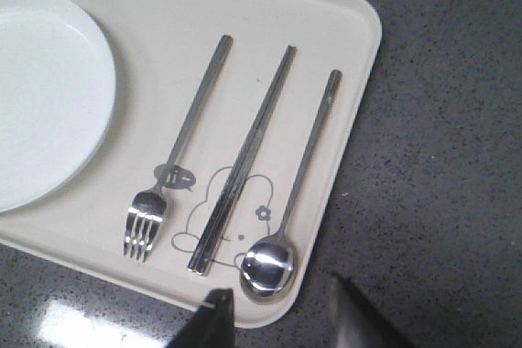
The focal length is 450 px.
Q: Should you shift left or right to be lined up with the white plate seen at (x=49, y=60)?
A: left
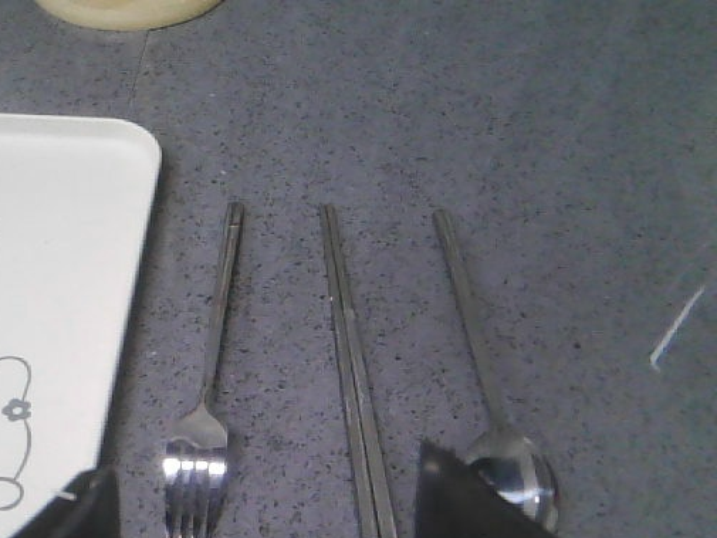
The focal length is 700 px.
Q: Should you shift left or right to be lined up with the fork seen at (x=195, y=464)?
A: left
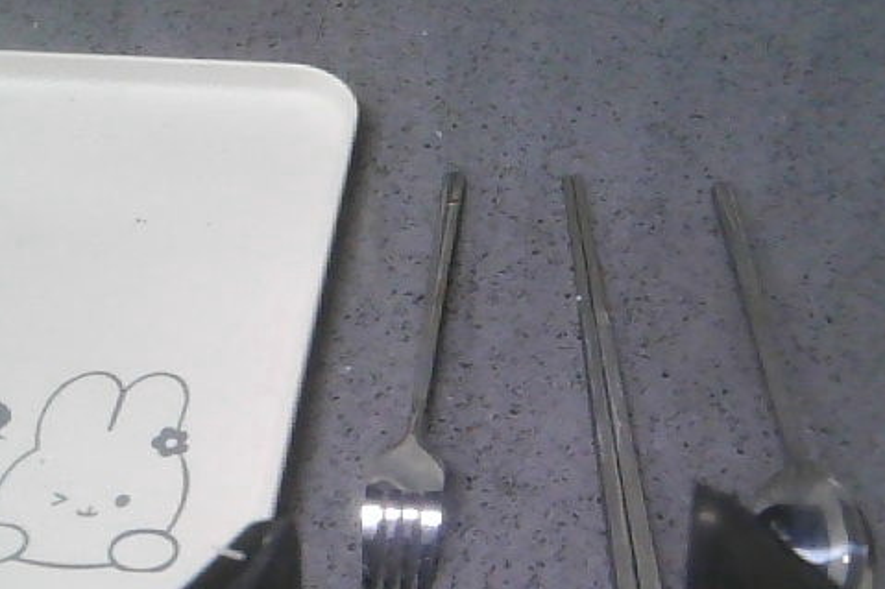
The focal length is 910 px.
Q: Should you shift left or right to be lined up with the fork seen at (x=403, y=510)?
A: left
